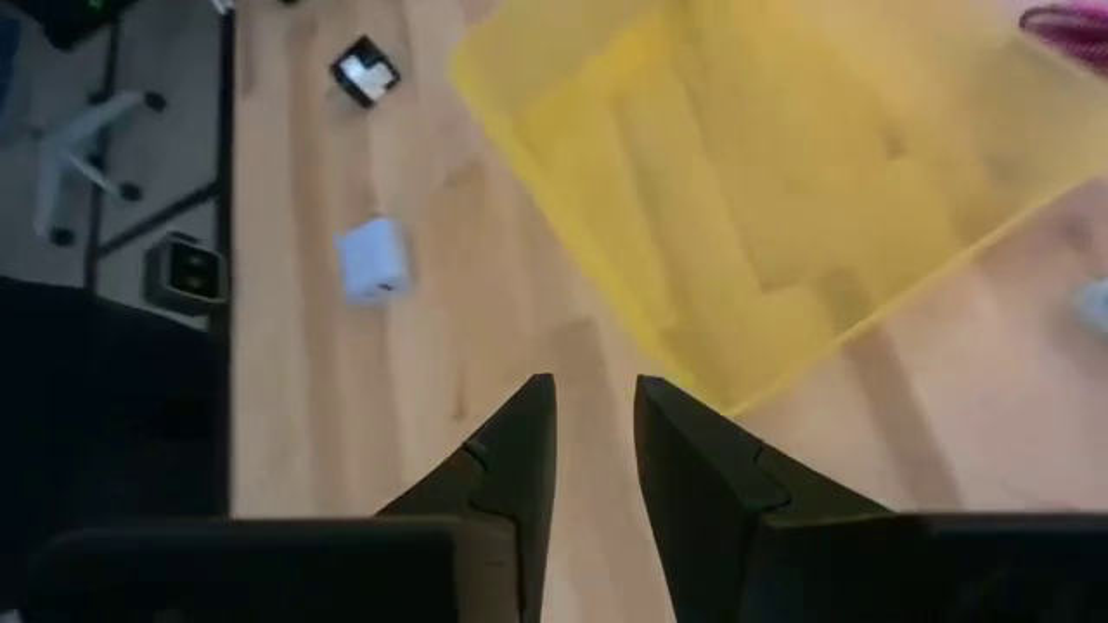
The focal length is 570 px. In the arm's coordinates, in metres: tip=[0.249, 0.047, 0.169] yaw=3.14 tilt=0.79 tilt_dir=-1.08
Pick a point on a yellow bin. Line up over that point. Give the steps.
Yellow bin: pixel (774, 153)
Going straight down, the gripper lands at: (739, 455)
Offset right in the picture ≈ 0.033 m
Offset up in the picture ≈ 0.154 m
Picture right, in the arm's axes = (cos(yaw), sin(yaw)) = (cos(3.14), sin(3.14)) = (-1.000, 0.002)
Picture up, in the arm's axes = (-sin(yaw), cos(yaw)) = (-0.002, -1.000)
Move = offset right × picture right + offset up × picture up = 0.033 × (-1.000, 0.002) + 0.154 × (-0.002, -1.000) = (-0.033, -0.154) m
Target = tip + move = (0.249, 0.047) + (-0.033, -0.154) = (0.216, -0.107) m
Distance to move = √((-0.033)² + (-0.154)²) = 0.157 m
Lined up to begin with (within 0.02 m)? 0.157 ≥ 0.02, so no
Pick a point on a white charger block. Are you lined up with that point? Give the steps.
White charger block: pixel (371, 244)
Going straight down, the gripper lands at: (739, 455)
Offset right in the picture ≈ -0.208 m
Offset up in the picture ≈ 0.133 m
Picture right, in the arm's axes = (cos(yaw), sin(yaw)) = (cos(3.14), sin(3.14)) = (-1.000, 0.002)
Picture up, in the arm's axes = (-sin(yaw), cos(yaw)) = (-0.002, -1.000)
Move = offset right × picture right + offset up × picture up = -0.208 × (-1.000, 0.002) + 0.133 × (-0.002, -1.000) = (0.208, -0.133) m
Target = tip + move = (0.249, 0.047) + (0.208, -0.133) = (0.457, -0.086) m
Distance to move = √(0.208² + (-0.133)²) = 0.247 m
Lined up (within 0.02 m)? 0.247 ≥ 0.02, so no
